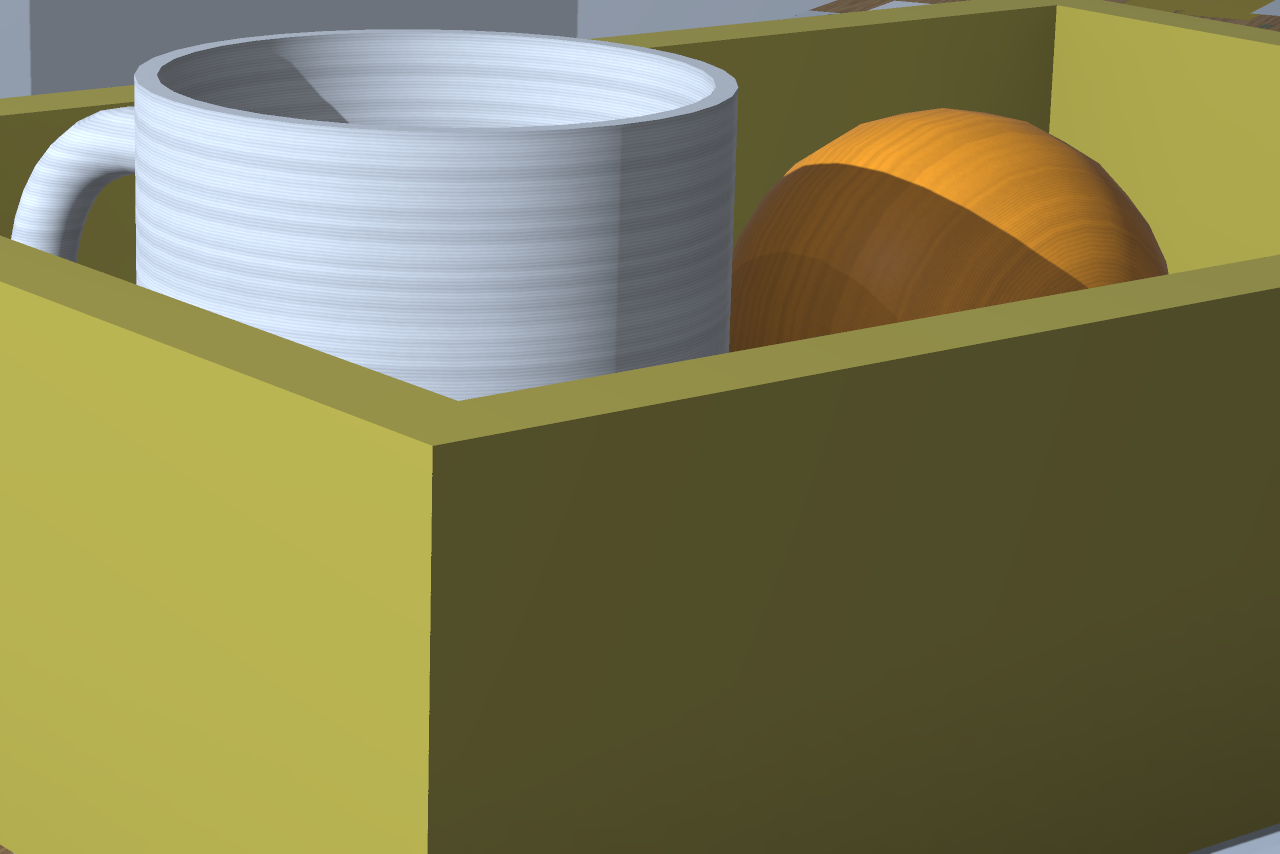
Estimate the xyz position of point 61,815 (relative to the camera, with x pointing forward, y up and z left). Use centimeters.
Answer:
(43.6, -4.8, 7.2)

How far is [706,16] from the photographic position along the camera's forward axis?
12.999ft

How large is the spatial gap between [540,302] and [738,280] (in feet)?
0.338

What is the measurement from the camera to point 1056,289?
0.524 m

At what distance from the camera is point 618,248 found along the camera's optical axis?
1.466ft

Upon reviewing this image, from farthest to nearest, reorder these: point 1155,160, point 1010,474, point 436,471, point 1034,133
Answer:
point 1155,160 → point 1034,133 → point 1010,474 → point 436,471

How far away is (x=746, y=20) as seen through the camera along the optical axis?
3.969 m

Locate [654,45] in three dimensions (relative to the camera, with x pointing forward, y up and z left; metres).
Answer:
(0.617, 0.067, -0.003)

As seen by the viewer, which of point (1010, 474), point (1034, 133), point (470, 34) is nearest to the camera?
point (1010, 474)

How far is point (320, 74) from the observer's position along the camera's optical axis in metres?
0.506

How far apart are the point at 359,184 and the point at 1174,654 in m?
0.120

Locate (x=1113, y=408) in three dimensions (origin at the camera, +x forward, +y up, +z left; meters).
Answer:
(0.429, 0.002, -0.058)

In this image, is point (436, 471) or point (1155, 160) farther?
point (1155, 160)

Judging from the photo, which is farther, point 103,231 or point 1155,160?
point 1155,160

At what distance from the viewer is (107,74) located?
3.897m

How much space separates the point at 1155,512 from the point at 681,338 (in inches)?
2.62

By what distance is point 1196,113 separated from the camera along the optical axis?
2.147 feet

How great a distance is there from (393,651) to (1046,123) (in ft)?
1.110

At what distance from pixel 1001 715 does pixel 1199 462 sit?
4.3cm

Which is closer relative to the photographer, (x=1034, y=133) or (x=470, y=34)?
(x=470, y=34)

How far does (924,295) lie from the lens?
52.0 cm

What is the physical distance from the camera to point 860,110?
0.651 meters

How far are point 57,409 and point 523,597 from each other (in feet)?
0.254
